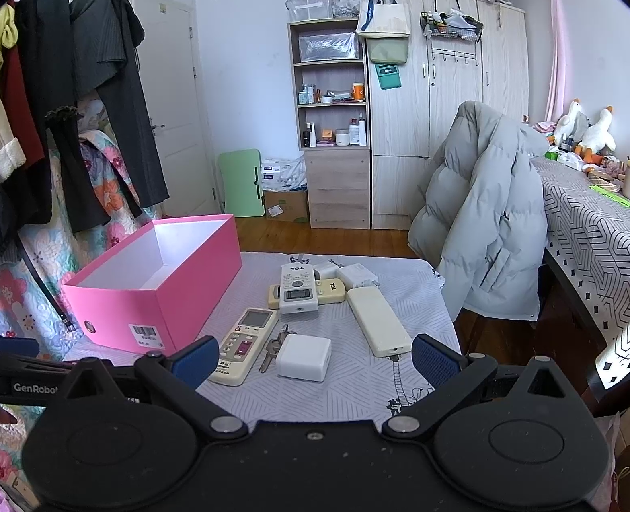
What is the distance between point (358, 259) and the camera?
587 mm

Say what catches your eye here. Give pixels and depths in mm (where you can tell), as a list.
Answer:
- patterned table (591, 226)
- long cream remote (377, 319): 390 mm
- white charger cube (304, 356): 321 mm
- white TCL remote (298, 288): 449 mm
- empty pink box (157, 297): 312 mm
- grey puffer coat (486, 218): 683 mm

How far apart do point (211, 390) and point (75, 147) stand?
105.6 cm

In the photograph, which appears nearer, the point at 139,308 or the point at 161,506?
the point at 161,506

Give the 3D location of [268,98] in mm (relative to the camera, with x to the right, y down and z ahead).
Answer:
(-350, -1210, 2061)

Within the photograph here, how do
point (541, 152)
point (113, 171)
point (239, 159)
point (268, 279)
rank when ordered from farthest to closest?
point (239, 159)
point (113, 171)
point (541, 152)
point (268, 279)

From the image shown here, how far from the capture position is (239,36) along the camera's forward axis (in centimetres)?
181.3

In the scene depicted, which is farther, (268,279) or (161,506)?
(268,279)

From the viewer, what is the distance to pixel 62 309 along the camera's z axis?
0.704 meters

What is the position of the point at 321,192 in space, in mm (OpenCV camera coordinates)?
(43, -458, 2118)

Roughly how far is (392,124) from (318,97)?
56.2 cm

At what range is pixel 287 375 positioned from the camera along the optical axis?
1.047 ft

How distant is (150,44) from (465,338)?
2.426 meters

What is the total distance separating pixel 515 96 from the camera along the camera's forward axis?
147.9 cm

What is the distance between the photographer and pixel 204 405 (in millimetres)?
62

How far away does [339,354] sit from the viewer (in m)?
0.354

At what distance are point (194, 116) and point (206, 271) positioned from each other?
211.0 centimetres

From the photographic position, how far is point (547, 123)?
1205 millimetres
